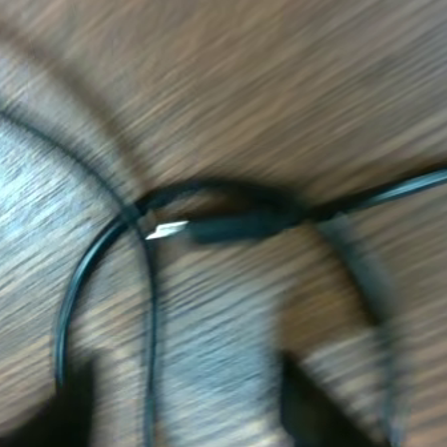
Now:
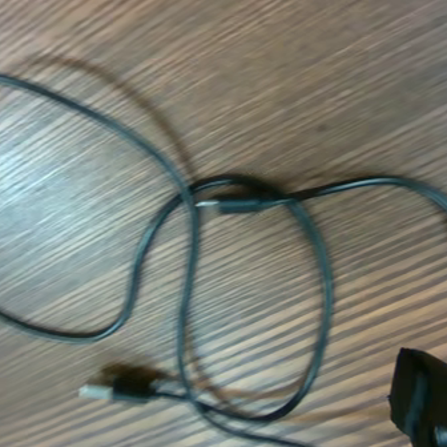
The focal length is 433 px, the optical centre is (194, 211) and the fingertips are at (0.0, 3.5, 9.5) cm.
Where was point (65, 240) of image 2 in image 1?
out of view
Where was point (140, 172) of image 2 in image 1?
[45, 182]
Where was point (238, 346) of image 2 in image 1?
out of view
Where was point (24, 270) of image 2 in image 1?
out of view
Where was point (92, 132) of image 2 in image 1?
out of view
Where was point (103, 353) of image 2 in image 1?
out of view
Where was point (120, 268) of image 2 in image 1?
[36, 343]
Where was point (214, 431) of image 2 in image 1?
out of view
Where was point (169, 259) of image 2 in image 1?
[116, 325]
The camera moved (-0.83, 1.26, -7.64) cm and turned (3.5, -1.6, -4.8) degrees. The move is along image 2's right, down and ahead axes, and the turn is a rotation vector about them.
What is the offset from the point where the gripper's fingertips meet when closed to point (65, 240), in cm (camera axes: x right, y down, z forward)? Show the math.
Match in image 1: out of view, so can't triangulate
Depth ≈ 18.6 cm
Right of the camera = (x − centre x) × depth ÷ focal length = (65 − 194) × 18.6 ÷ 433 = -5.5 cm
Down from the camera = (y − centre y) × depth ÷ focal length = (240 − 211) × 18.6 ÷ 433 = 1.2 cm
From the fingertips = (right, down, depth) − fingertips = (-5.5, 1.2, 18.6) − (0.0, 3.5, 9.5) = (-5.5, -2.3, 9.1) cm
Between the fingers? no
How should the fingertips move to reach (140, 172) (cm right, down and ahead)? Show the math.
Match in image 1: (45, 182)
Lens distortion: small
Without the rotation = (45, 182) rotated by (-3.5, 1.6, 4.8) degrees = (61, 197)
Parallax in x = 61 − 140 = -79 px
Pixels from centre = 61 − 194 = -133 px
Depth = (focal length × move right − pixels from centre × move ahead) ÷ parallax = (433 × (-0.83) − (-133) × (-7.64)) ÷ (-79) = (-359.39 − 1016.12) ÷ (-79) = -1375.51 ÷ (-79) = 17.4 cm
Right of the camera = (x − centre x) × depth ÷ focal length = (140 − 194) × 17.4 ÷ 433 = -2.2 cm
Down from the camera = (y − centre y) × depth ÷ focal length = (172 − 211) × 17.4 ÷ 433 = -1.6 cm
From the fingertips = (right, down, depth) − fingertips = (-2.2, -1.6, 17.4) − (0.0, 3.5, 9.5) = (-2.2, -5.1, 7.9) cm
Between the fingers? no
